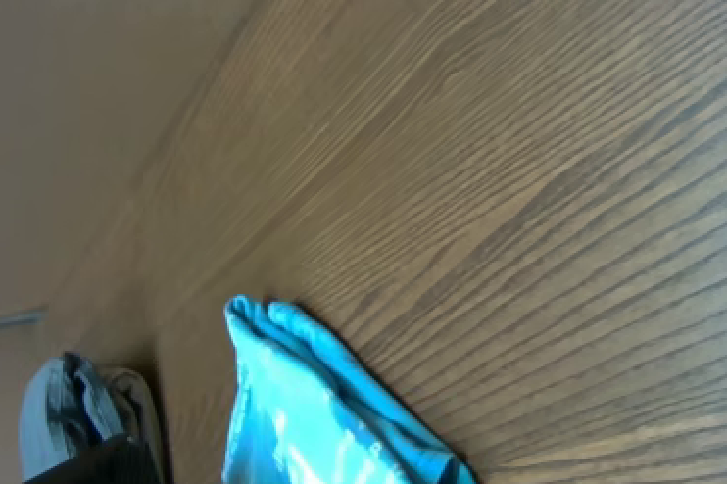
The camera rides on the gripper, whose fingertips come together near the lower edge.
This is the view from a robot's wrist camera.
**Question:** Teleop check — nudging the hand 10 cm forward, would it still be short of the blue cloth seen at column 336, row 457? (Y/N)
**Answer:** Y

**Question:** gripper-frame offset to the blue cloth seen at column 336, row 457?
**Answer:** Shift 7.3 cm to the left, 21.6 cm down and 22.8 cm forward.

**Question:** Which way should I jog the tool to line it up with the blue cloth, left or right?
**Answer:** I'm going with left.

